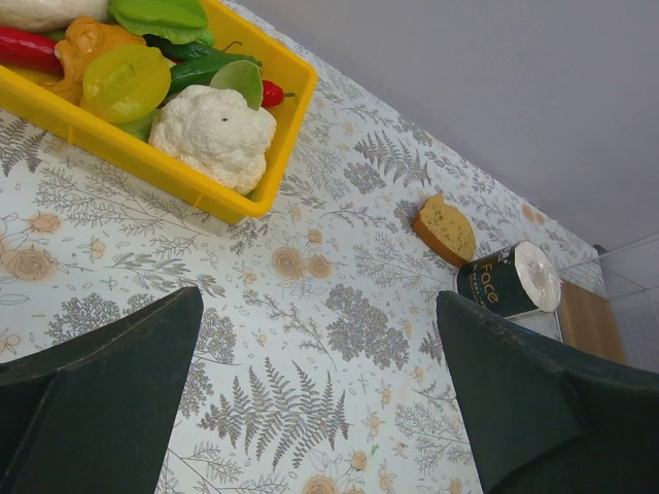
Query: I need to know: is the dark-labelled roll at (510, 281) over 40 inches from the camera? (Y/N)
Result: N
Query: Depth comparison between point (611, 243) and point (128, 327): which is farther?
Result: Point (611, 243)
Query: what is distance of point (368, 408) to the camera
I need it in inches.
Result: ~17.4 inches
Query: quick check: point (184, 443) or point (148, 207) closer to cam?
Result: Point (184, 443)
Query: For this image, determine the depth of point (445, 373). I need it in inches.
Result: ~20.5 inches
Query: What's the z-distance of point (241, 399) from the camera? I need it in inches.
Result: ~14.7 inches
